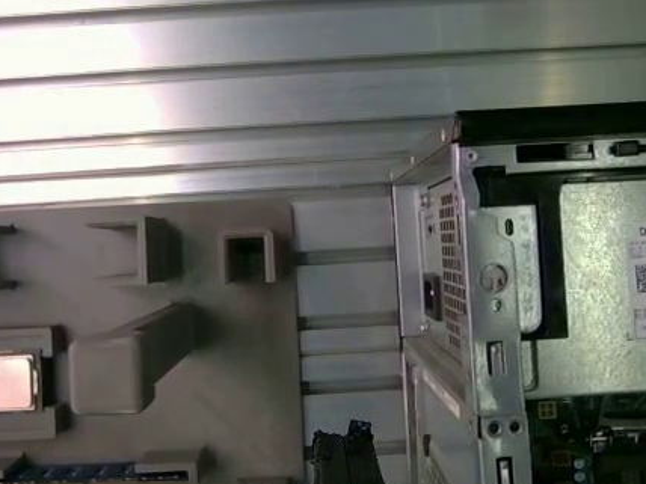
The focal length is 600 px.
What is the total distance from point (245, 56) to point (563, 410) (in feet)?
0.94

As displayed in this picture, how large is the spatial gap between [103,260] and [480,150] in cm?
25.0

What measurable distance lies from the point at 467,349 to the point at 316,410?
187mm

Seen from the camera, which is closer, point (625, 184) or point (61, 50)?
point (625, 184)

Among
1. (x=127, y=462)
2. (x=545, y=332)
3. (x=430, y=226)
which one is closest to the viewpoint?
(x=545, y=332)

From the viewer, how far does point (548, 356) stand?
0.21 m

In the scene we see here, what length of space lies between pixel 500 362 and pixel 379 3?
25.8 centimetres

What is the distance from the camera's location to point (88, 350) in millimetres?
224

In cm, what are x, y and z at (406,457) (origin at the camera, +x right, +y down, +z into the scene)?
(5.1, 13.2, 37.0)

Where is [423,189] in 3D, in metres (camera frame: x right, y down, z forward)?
(0.058, -0.031, 0.347)

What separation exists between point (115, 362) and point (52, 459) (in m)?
0.18

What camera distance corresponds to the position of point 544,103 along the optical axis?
0.38 metres

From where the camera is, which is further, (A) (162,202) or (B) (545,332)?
(A) (162,202)

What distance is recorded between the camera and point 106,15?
0.37 metres

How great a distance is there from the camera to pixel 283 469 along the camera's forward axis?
1.196 ft

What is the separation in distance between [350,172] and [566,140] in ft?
0.59

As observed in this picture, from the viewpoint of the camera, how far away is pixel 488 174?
0.667 feet

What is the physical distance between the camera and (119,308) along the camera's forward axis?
36.2cm

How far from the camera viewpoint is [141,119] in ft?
1.21

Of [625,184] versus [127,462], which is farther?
[127,462]

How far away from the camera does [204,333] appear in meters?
0.36

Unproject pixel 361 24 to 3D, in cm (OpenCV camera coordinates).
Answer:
(2.4, -13.7, 37.2)

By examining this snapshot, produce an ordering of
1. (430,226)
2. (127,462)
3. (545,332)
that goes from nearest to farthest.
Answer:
(545,332) < (430,226) < (127,462)
